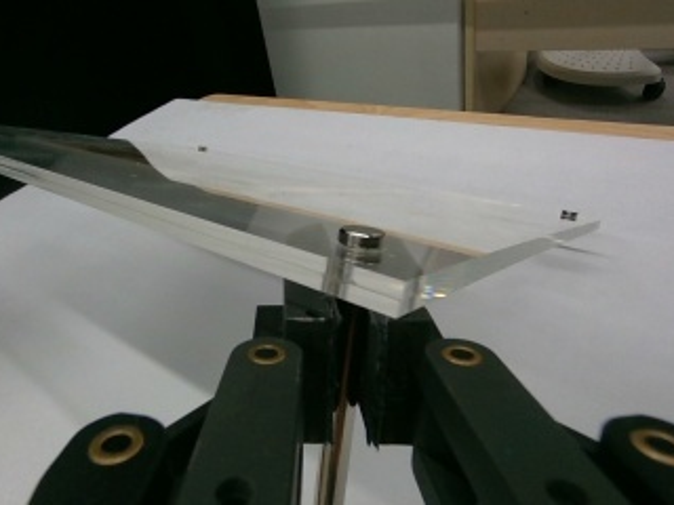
### i need the depth for the point at (424, 47)
Roughly is fine.
It's roughly 1.4 m from the lens.

### What depth does the camera see the point at (342, 74) at? Roughly is fine.
Estimated at 1.6 m.

### Depth estimate for the point at (462, 49), please. Roughly is fine.
The depth is 1.3 m.

